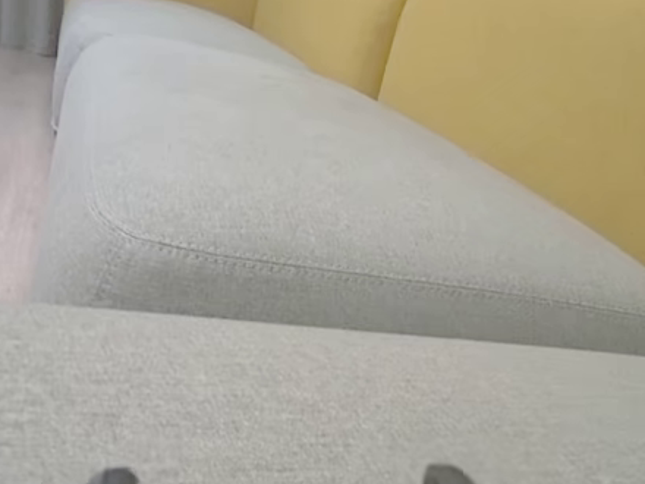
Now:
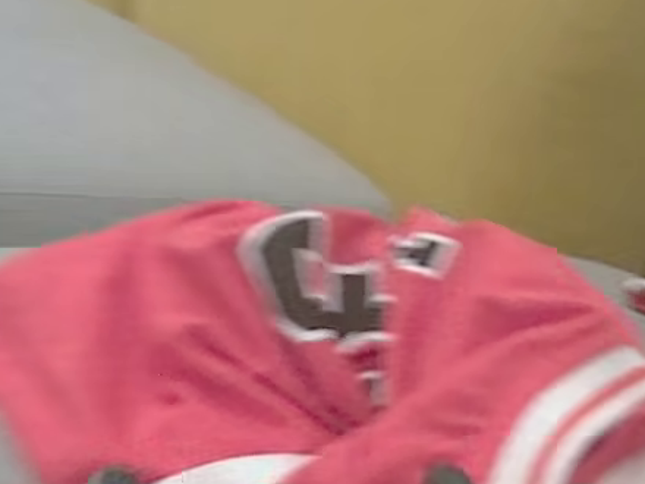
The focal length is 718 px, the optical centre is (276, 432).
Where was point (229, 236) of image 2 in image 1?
moved
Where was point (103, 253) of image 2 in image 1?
moved
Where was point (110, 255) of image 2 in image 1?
moved
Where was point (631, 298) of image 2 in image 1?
out of view
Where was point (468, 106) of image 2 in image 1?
out of view
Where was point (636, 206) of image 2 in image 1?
out of view
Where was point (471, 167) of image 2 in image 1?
out of view
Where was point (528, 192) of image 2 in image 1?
out of view
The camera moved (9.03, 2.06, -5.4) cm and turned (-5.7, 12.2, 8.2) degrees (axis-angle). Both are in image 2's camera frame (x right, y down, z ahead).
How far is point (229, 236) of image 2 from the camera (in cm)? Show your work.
Match in image 1: it moved, so can't triangulate
Estimated depth ≈ 23.6 cm
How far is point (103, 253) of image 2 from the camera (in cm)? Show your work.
Match in image 1: it moved, so can't triangulate
Estimated depth ≈ 25.1 cm
